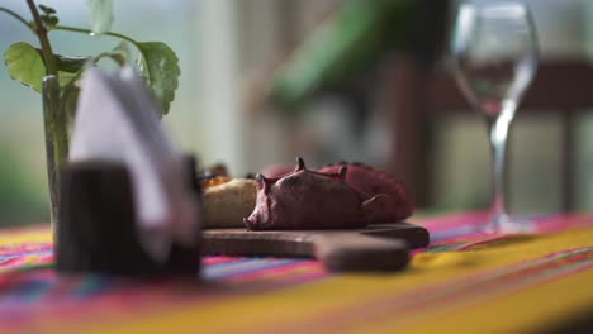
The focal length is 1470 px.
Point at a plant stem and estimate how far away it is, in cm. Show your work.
Position in the image: (90, 32)
Endpoints: (53, 27), (137, 42)
Span in pixels = sqrt((137 - 53)**2 + (42 - 27)**2) = 85 px
Actual span ~ 6.5 cm
Distance from the camera = focal length * actual span / span in pixels = 1470 * 6.5 / 85 = 112.4 cm
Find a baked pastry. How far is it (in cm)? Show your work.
Position in the image: (227, 201)
Endpoints: (204, 219), (254, 180)
Span in pixels = sqrt((254 - 204)**2 + (219 - 180)**2) = 63 px
Actual span ~ 5.2 cm
Distance from the camera = focal length * actual span / span in pixels = 1470 * 5.2 / 63 = 121.3 cm
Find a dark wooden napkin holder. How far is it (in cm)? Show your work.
Position in the image: (112, 225)
Endpoints: (61, 195), (198, 273)
Span in pixels = sqrt((198 - 61)**2 + (273 - 195)**2) = 158 px
Actual span ~ 10.2 cm
Distance from the camera = focal length * actual span / span in pixels = 1470 * 10.2 / 158 = 94.9 cm
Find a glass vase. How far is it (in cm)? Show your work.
Position in the image: (55, 141)
Endpoints: (53, 76), (55, 235)
Span in pixels = sqrt((55 - 53)**2 + (235 - 76)**2) = 159 px
Actual span ~ 11.9 cm
Distance from the camera = focal length * actual span / span in pixels = 1470 * 11.9 / 159 = 110.0 cm
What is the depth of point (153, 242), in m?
0.949
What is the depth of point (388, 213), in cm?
122.5
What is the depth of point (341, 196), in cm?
113.1
